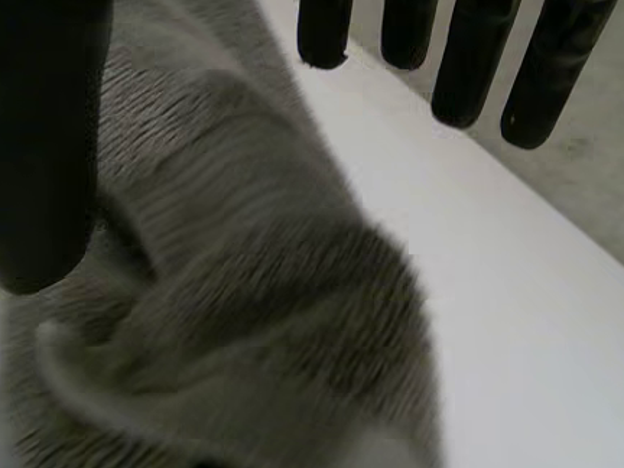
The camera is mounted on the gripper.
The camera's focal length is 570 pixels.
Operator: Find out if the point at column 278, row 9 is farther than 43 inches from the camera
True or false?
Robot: false
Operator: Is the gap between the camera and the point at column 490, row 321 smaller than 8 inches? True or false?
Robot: false
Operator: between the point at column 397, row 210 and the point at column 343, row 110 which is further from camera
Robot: the point at column 343, row 110
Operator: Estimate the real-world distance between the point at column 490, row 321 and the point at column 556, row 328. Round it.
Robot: about 3 inches
